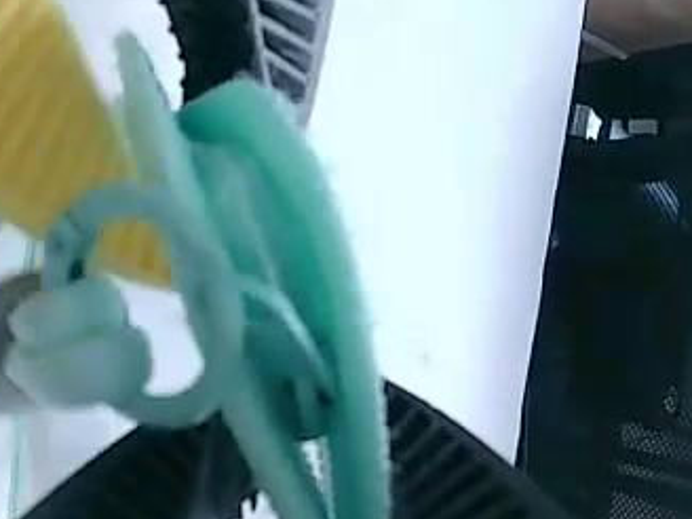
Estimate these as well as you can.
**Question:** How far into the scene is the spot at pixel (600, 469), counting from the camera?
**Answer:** ~24.6 inches.

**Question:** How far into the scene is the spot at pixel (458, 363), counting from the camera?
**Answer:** ~19.4 inches.

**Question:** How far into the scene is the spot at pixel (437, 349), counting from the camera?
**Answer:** ~18.8 inches.

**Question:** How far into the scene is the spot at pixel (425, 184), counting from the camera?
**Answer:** ~18.3 inches.

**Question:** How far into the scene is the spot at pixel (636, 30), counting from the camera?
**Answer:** ~45.2 inches.

